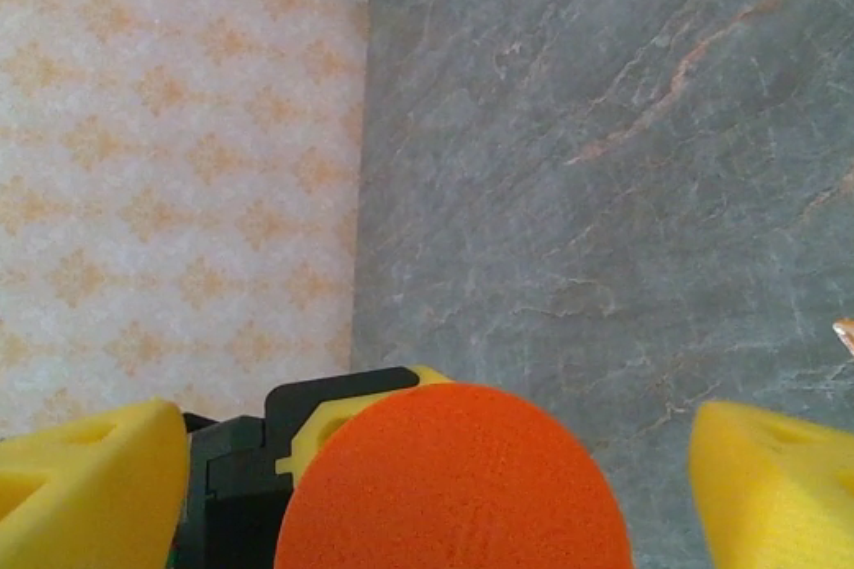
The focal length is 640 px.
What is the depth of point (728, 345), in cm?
31.9
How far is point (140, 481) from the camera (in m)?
0.078
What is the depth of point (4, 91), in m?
0.647
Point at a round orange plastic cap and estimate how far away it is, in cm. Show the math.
Location: (453, 487)
Opposite edges: (299, 487), (607, 487)
Span in the image = 607 - 299 = 308 px
Actual span ≈ 4.6 cm
Depth = focal length * actual span / span in the image = 640 * 4.6 / 308 = 9.6 cm
